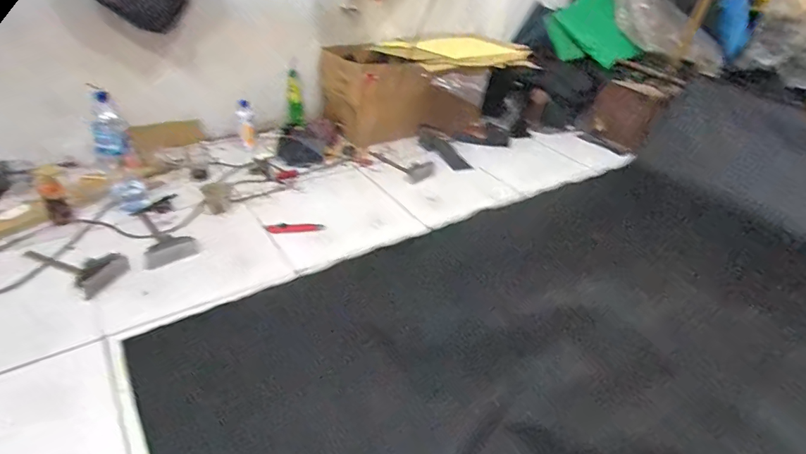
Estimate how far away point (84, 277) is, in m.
1.032
